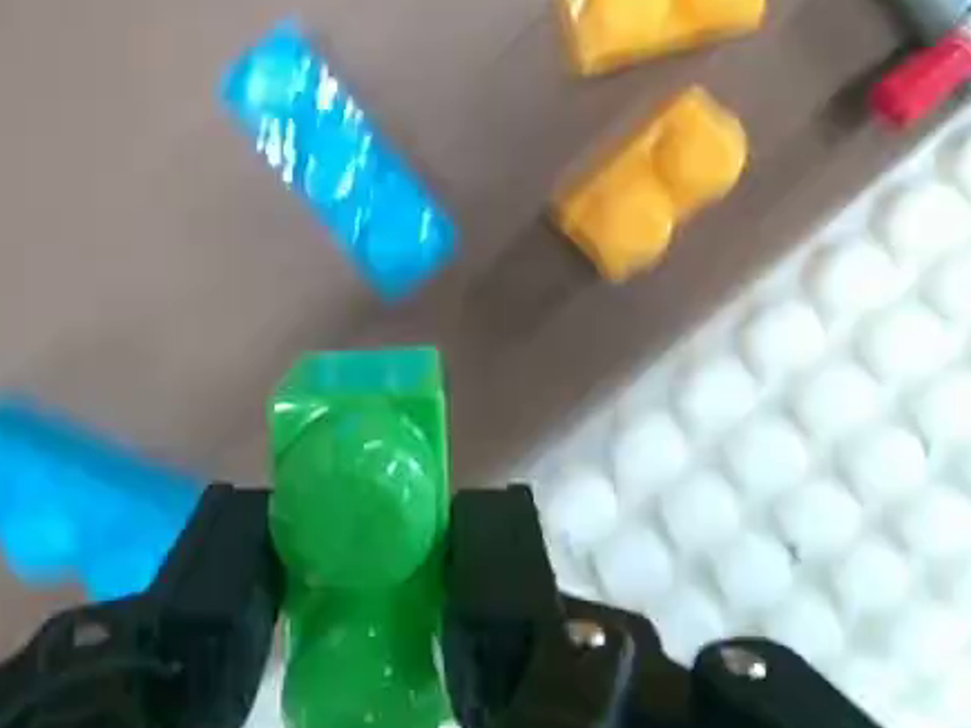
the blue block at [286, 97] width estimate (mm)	32
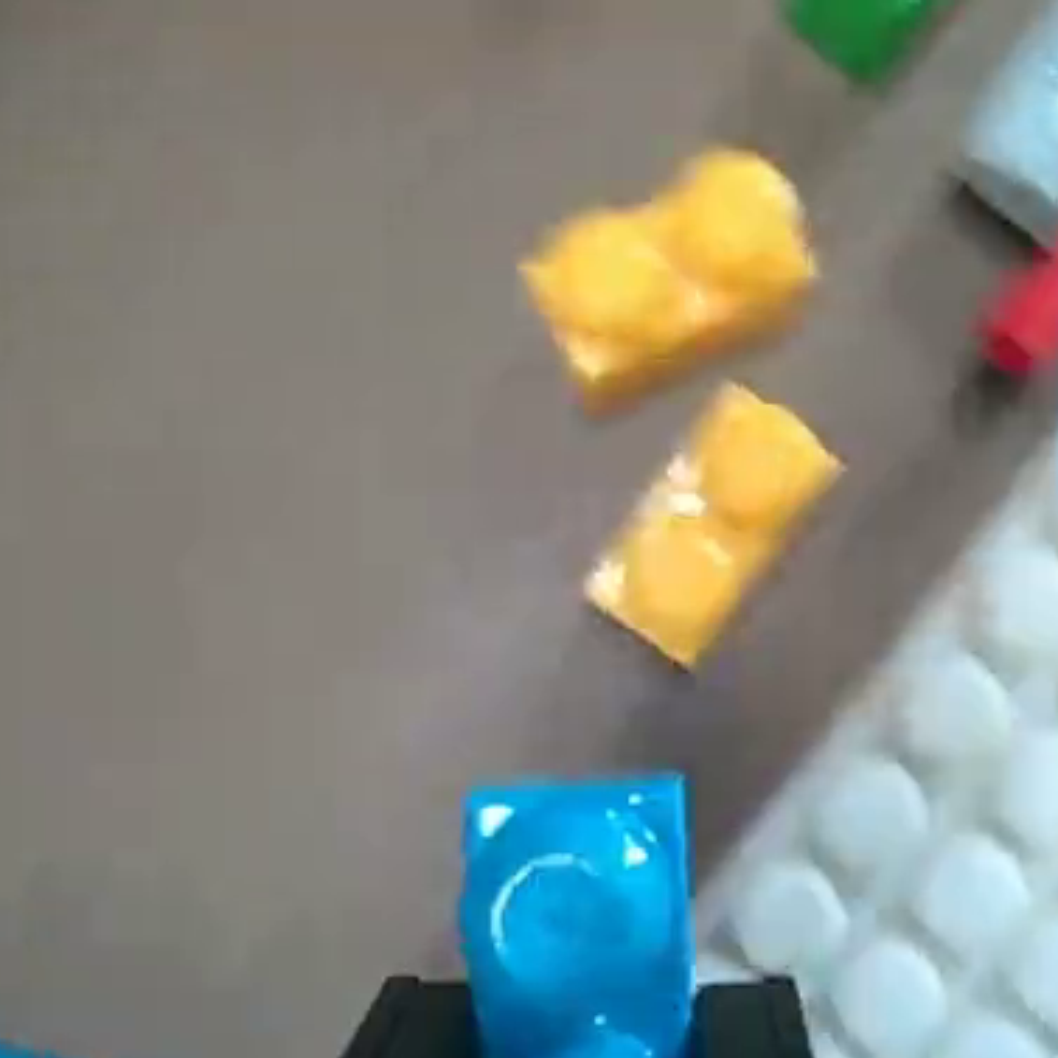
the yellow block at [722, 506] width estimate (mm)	33
